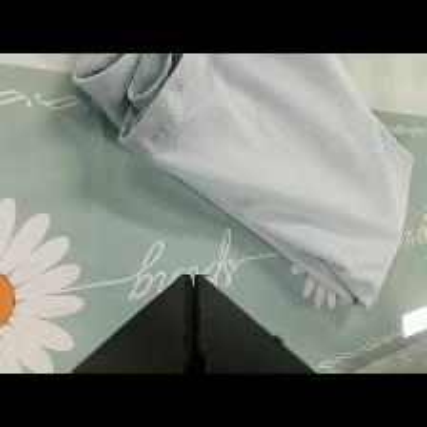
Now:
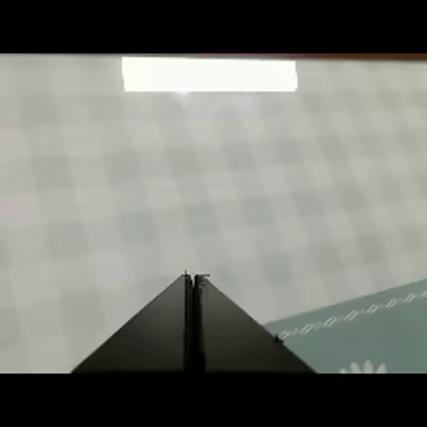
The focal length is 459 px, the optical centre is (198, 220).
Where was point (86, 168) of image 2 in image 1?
out of view
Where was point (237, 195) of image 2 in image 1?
out of view
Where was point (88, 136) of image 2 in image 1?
out of view
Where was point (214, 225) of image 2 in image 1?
out of view
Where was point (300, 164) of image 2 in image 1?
out of view
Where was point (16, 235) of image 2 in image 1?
out of view
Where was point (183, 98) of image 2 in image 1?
out of view
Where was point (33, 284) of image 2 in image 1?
out of view
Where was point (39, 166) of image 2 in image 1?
out of view
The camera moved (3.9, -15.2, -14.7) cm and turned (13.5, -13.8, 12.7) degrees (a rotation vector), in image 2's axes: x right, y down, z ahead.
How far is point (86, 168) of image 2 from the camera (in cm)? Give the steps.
Match in image 1: out of view, so can't triangulate
Depth by eye ~ 49.1 cm
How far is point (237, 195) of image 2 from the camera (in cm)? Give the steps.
Match in image 1: out of view, so can't triangulate
Depth by eye ~ 55.0 cm
